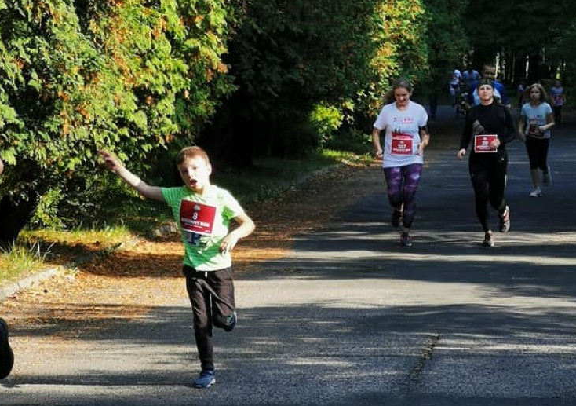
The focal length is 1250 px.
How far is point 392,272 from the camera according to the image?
12.6 m

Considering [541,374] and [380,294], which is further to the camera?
[380,294]

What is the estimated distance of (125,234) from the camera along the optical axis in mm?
15480

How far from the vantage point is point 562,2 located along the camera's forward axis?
2505cm

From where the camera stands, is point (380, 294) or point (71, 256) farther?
point (71, 256)

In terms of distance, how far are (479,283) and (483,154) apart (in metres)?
3.42

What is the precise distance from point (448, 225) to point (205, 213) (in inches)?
393

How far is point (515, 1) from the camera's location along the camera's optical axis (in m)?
49.4

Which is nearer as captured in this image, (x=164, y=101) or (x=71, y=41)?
(x=71, y=41)

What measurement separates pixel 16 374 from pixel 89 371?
453 millimetres

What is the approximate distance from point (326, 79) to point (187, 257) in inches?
612

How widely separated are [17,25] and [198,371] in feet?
15.4

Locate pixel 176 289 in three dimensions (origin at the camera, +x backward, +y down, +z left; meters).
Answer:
(-11.81, 0.82, 1.06)

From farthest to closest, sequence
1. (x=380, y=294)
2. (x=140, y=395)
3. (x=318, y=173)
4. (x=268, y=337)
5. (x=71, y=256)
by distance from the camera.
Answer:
(x=318, y=173)
(x=71, y=256)
(x=380, y=294)
(x=268, y=337)
(x=140, y=395)

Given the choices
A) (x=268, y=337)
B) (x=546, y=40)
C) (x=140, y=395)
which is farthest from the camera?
(x=546, y=40)

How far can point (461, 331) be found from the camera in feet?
29.7

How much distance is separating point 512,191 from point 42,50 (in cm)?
1263

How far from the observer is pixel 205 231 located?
734cm

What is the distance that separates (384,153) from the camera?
49.8 feet

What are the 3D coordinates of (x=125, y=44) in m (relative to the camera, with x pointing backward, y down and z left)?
(-12.85, -1.63, 1.67)

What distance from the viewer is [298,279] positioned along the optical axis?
12242mm

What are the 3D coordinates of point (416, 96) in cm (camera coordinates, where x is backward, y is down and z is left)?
(-4819, -411, -494)

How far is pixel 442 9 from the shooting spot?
46.9 m
